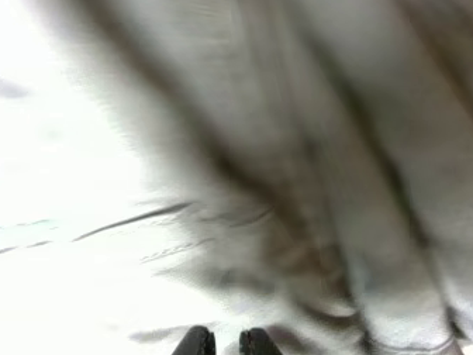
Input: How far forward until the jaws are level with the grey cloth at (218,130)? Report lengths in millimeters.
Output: 34 mm.
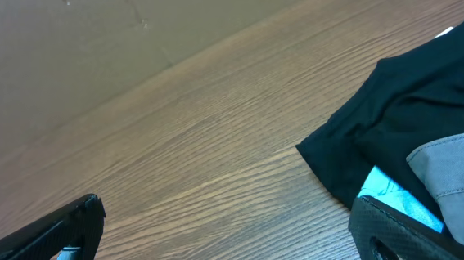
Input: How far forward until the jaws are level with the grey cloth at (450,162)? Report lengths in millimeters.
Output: 75 mm.
